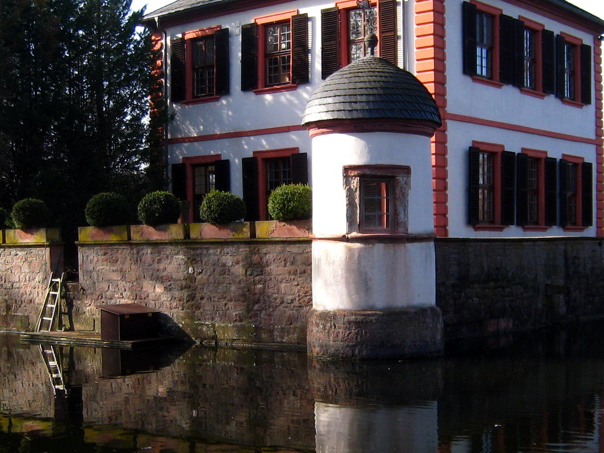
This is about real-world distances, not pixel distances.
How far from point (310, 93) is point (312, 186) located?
6.00 metres

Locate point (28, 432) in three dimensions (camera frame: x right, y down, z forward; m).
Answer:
(-2.74, 2.07, 9.86)

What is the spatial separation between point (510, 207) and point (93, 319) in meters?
9.08

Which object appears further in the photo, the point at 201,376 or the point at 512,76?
the point at 512,76

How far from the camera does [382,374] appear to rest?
43.3ft

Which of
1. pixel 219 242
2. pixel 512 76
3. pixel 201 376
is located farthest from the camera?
pixel 512 76

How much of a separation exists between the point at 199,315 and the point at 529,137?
8.92 meters

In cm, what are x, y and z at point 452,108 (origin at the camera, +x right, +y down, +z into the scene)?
(300, -235, 1919)

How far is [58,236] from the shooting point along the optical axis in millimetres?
20328

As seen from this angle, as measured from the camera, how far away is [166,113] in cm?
2373

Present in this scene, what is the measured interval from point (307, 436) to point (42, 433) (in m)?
2.72

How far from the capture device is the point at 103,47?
24232 mm

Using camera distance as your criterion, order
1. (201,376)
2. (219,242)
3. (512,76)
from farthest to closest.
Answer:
(512,76) → (219,242) → (201,376)

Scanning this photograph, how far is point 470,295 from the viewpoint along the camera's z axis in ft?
55.3

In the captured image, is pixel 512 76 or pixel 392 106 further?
pixel 512 76

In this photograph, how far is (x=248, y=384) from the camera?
500 inches

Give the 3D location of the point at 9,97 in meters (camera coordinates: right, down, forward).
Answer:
(-6.68, -2.95, 22.69)

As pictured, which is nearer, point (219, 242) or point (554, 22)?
point (219, 242)

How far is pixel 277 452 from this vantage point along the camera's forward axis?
8526mm

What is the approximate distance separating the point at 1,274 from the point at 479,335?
1056cm

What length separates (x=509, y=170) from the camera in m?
20.9

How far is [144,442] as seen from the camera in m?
9.14

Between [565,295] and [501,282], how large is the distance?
10.00ft
